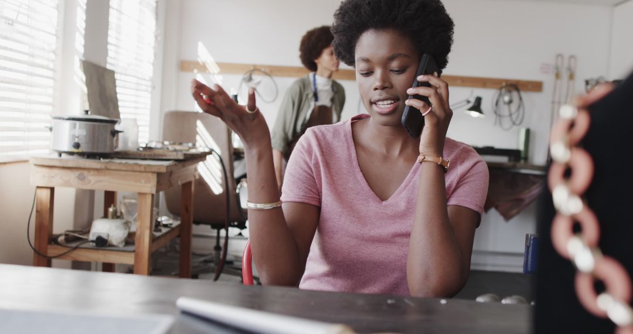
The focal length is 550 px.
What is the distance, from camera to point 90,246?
2434mm

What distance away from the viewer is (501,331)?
0.65 m

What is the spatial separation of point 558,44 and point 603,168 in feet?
18.8

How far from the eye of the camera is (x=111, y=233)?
2457mm

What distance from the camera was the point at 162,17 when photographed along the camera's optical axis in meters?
4.89

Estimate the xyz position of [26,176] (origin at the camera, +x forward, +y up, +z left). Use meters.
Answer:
(2.48, -0.04, 1.31)

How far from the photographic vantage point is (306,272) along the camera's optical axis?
4.34 feet

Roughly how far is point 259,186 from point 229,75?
418cm

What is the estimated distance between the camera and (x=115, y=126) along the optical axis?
245 cm

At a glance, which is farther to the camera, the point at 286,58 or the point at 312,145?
the point at 286,58

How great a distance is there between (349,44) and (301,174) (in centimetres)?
41

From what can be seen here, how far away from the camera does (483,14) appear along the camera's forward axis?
210 inches

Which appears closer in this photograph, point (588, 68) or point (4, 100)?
point (4, 100)

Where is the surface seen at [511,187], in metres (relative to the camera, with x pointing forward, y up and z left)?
(4.68, -0.18, -1.66)

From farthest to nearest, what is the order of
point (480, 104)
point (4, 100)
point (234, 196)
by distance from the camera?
point (480, 104) > point (234, 196) > point (4, 100)

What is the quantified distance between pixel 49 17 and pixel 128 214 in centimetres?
108

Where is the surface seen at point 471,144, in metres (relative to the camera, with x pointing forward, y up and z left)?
(5.33, 0.22, -1.51)

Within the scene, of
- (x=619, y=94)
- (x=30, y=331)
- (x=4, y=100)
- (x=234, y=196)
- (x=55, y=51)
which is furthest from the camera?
(x=234, y=196)

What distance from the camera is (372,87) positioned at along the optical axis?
136cm

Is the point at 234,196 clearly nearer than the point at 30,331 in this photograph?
No

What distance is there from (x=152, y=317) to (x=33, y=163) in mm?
1997

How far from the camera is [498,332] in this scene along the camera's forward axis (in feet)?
2.11

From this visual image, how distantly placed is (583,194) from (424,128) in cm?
104
